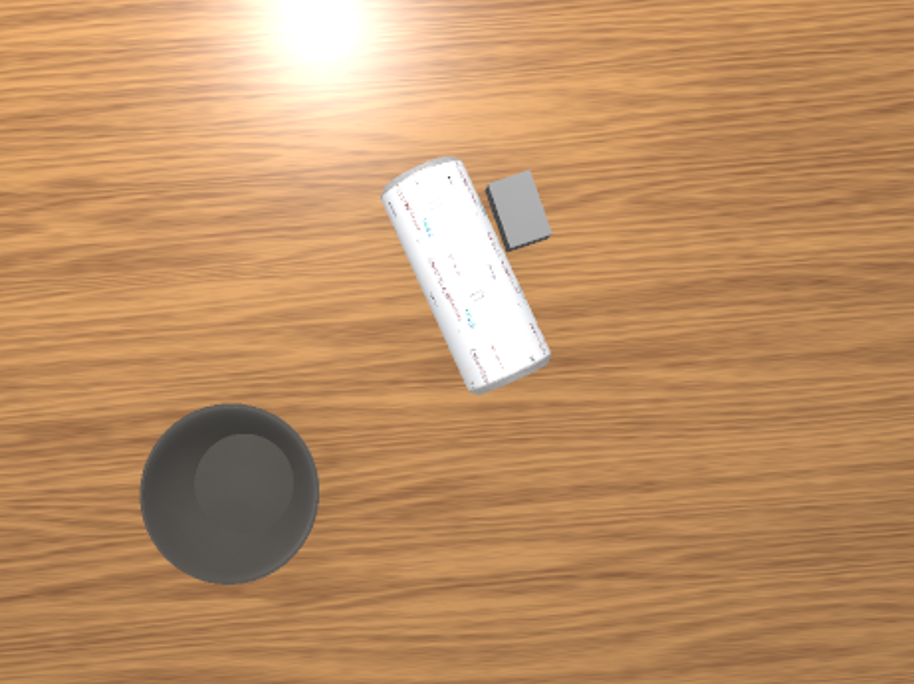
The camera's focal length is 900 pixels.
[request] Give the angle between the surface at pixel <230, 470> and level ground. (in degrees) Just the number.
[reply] 0
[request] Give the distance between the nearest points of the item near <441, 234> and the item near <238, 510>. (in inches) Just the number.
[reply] 4
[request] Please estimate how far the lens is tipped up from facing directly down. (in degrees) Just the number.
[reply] 3
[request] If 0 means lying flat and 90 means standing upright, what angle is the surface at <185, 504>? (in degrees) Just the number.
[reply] 56
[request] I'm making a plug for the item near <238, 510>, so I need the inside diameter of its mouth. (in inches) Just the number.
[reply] 4
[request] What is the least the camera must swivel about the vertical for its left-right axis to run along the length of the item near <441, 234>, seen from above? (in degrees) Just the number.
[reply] 65
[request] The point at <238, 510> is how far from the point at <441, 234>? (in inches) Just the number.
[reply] 8
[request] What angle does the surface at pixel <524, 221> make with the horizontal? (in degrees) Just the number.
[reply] 0
